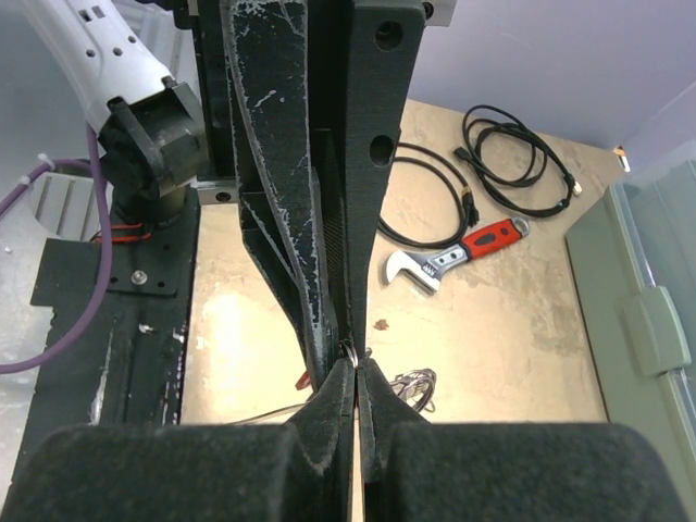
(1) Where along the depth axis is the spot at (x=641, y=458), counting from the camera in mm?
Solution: Depth: 31mm.
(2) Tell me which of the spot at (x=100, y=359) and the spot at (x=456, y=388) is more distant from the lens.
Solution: The spot at (x=456, y=388) is farther.
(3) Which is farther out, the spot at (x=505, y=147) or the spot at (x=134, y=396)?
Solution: Probably the spot at (x=505, y=147).
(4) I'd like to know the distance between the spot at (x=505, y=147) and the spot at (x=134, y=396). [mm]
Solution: Around 628mm, point to point.
